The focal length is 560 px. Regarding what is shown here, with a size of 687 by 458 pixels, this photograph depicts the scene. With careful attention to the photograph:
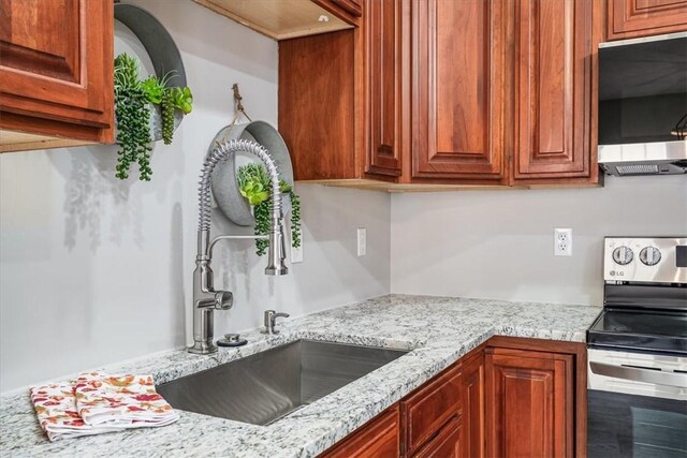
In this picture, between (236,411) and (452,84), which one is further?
(452,84)

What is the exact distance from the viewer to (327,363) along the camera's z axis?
172 centimetres

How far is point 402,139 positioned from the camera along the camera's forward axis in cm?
206

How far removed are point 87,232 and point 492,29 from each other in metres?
1.59

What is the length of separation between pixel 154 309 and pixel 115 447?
1.90 ft

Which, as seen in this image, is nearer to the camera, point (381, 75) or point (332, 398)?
point (332, 398)

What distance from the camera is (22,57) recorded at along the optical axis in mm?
770

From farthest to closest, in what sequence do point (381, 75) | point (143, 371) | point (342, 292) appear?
1. point (342, 292)
2. point (381, 75)
3. point (143, 371)

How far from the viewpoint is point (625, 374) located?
5.50 feet

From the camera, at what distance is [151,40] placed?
1387 mm

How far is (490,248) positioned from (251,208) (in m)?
1.24

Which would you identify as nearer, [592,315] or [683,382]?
[683,382]

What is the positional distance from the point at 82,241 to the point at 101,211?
0.28 feet

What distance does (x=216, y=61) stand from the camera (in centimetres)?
164

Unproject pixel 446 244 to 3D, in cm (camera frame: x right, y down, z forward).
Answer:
(46, 7, 256)

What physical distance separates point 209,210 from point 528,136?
1252 millimetres

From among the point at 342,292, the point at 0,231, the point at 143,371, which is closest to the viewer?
the point at 0,231

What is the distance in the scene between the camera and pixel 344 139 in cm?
182

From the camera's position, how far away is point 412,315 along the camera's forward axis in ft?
6.70

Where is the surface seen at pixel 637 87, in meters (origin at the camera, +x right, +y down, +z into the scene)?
(0.97, -0.47, 1.87)

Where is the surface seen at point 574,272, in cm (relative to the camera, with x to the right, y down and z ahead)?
(94, 18, 231)

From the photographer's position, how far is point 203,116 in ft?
5.22

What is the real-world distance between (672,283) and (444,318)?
85cm
